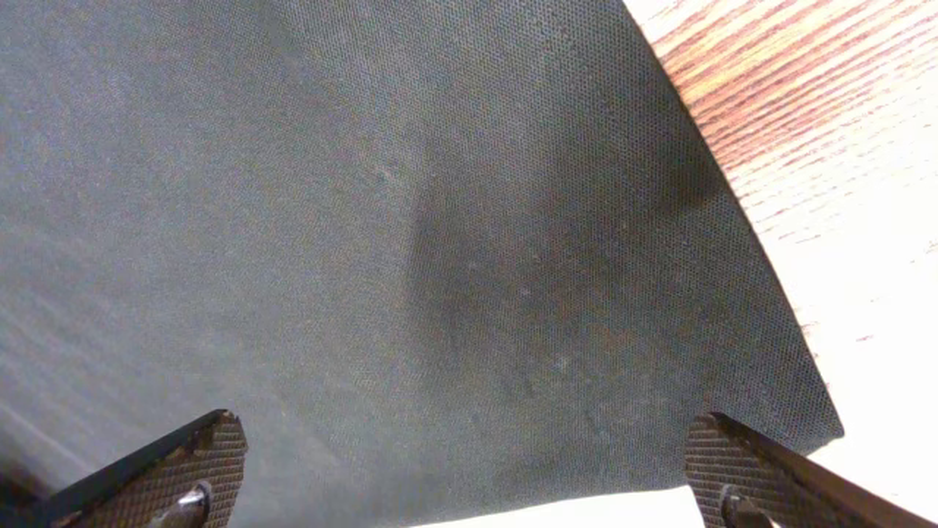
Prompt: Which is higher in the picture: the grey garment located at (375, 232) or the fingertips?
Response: the grey garment located at (375, 232)

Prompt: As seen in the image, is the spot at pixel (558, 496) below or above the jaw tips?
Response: below

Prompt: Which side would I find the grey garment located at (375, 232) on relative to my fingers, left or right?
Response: left

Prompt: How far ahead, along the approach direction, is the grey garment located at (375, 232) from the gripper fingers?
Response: ~78 millimeters

